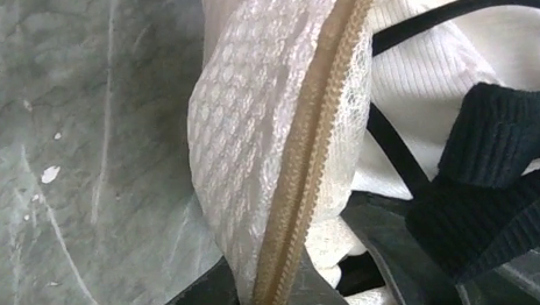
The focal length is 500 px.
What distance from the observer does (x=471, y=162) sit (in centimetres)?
13.1

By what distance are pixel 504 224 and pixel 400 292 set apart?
0.048 meters

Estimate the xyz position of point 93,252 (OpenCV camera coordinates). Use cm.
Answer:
(-7.8, 4.5, 22.5)

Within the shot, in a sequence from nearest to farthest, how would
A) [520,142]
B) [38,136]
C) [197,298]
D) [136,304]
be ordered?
[197,298] < [520,142] < [38,136] < [136,304]

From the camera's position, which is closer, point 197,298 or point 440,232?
point 197,298

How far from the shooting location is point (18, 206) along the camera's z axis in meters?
0.191

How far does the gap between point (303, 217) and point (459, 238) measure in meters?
0.072

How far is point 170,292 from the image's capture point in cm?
27.6

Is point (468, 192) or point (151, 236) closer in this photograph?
point (468, 192)

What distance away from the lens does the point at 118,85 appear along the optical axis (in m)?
0.222

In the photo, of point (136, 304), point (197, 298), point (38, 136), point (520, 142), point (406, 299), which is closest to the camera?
point (197, 298)

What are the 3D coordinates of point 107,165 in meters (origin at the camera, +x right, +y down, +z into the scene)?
(-0.071, 0.006, 0.225)

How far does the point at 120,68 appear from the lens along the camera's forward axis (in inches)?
8.73

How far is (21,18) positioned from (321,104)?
0.140 m

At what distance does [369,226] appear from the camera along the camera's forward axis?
15.8 cm

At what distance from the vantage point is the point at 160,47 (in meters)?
0.240

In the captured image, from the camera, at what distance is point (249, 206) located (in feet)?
0.300

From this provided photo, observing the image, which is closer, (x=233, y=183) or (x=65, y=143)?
(x=233, y=183)

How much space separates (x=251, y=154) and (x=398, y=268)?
0.316 ft

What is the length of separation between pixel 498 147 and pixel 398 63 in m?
0.040

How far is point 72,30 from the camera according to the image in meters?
0.199

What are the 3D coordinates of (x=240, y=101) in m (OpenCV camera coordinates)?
(-0.006, -0.010, 0.102)

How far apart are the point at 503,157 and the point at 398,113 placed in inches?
1.41
